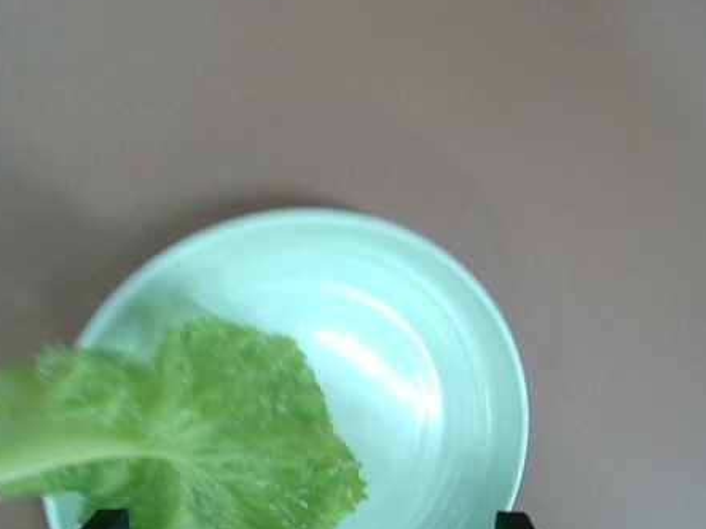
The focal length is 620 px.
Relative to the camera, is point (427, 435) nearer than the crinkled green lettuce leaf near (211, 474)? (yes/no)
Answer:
no
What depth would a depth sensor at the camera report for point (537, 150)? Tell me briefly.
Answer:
Point (537, 150) has a depth from the camera of 0.288 meters.
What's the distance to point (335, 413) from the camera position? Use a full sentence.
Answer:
From the viewpoint of this photo, point (335, 413) is 0.265 meters away.
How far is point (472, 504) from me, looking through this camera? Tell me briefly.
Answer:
The camera sees point (472, 504) at a depth of 0.279 meters.
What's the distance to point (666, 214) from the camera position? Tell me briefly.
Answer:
The picture puts point (666, 214) at a depth of 0.311 meters.
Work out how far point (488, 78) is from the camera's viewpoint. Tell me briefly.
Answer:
Point (488, 78) appears at a camera distance of 0.278 meters.
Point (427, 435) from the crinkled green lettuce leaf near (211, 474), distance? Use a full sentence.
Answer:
The actual distance between point (427, 435) and the crinkled green lettuce leaf near (211, 474) is close to 0.099 meters.
